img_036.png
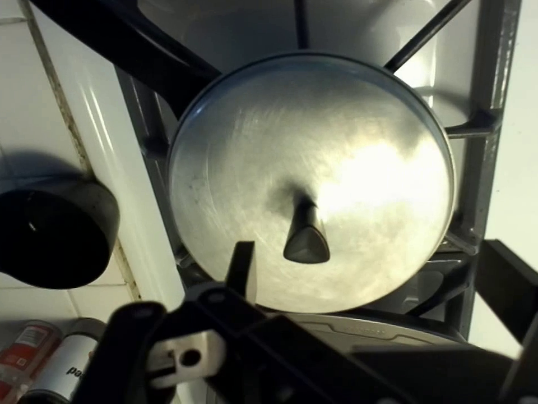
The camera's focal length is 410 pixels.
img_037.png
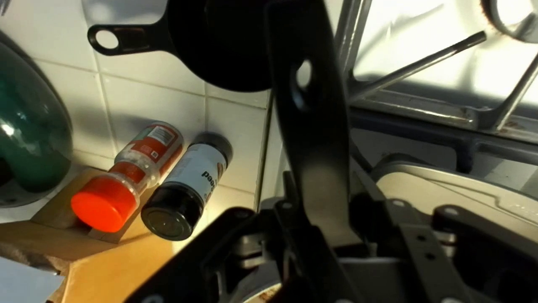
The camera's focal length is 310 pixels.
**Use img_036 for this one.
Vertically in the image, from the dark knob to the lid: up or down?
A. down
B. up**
B. up

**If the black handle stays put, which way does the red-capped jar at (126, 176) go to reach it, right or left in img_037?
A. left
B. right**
B. right

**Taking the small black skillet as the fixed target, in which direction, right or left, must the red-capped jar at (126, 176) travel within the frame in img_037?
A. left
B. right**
B. right

